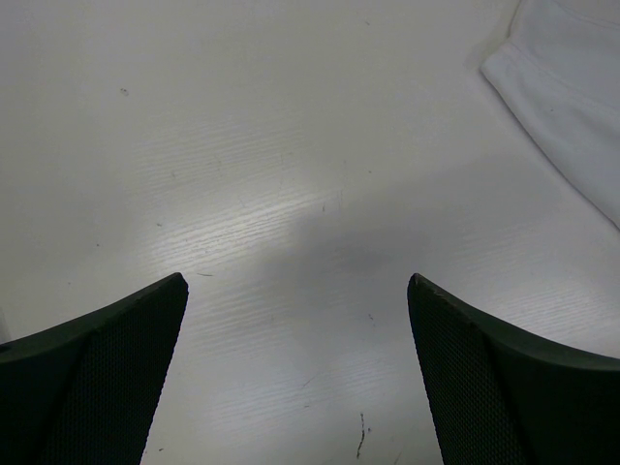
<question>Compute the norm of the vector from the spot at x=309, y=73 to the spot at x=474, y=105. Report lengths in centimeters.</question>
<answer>Somewhere around 14.4 cm.</answer>
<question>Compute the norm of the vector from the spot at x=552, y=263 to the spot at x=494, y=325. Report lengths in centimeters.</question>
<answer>Somewhere around 29.1 cm.</answer>
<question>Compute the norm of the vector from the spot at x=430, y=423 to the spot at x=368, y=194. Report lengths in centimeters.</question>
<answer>Somewhere around 20.8 cm.</answer>
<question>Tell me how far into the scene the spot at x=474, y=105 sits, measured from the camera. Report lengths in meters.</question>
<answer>The camera is 0.326 m from the spot at x=474, y=105.</answer>
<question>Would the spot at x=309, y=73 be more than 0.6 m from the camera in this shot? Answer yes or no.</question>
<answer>no</answer>
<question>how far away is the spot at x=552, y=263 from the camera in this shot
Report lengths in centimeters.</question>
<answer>It's 33.1 cm away.</answer>
